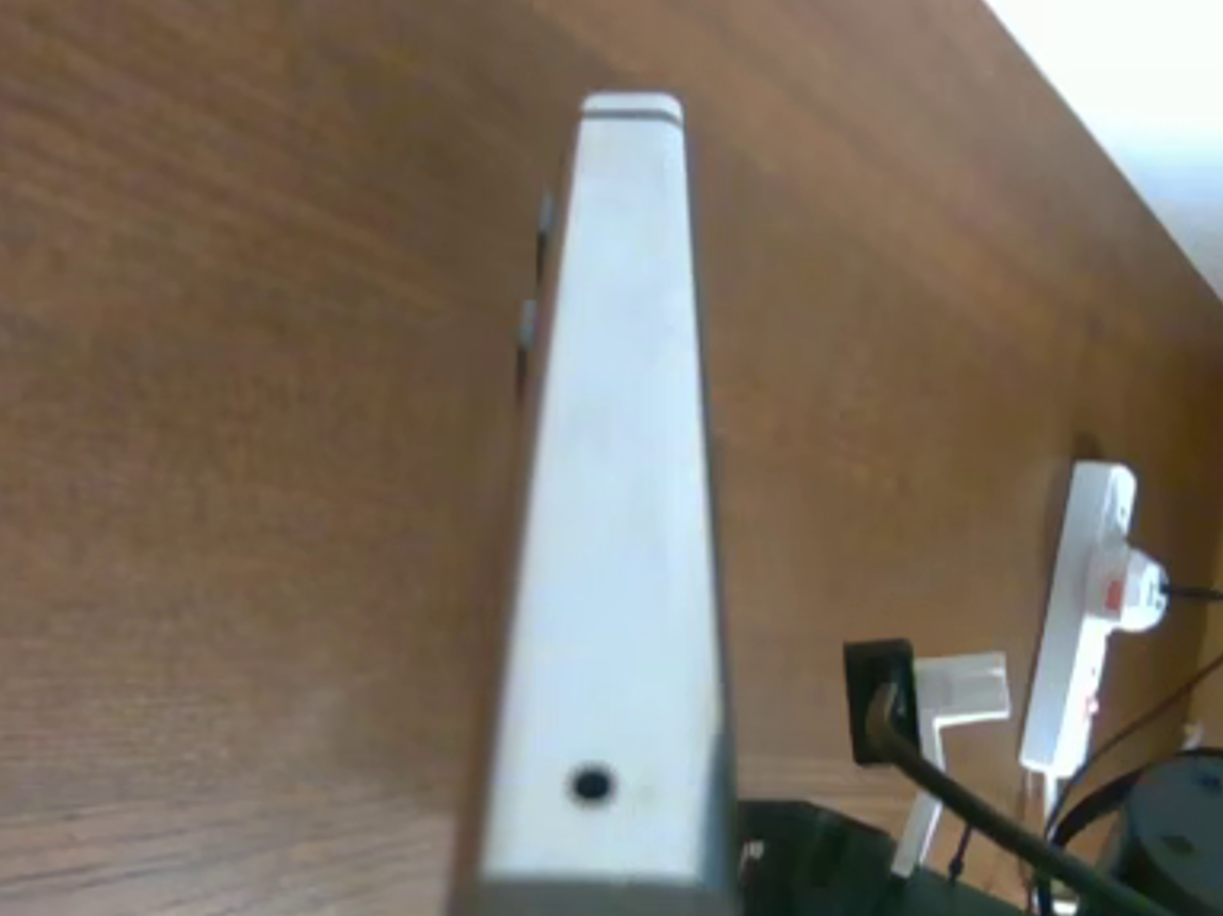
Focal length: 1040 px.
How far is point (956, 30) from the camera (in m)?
0.498
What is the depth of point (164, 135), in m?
0.243
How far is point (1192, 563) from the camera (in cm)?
92.0
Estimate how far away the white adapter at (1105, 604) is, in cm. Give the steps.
True size: about 20.5 cm
Endpoints: (1072, 774), (1131, 474)
Size in pixels = sqrt((1131 - 1072)^2 + (774 - 474)^2) = 306 px
Distance from the camera = focal length * true size / size in pixels = 1040 * 20.5 / 306 = 69.7 cm
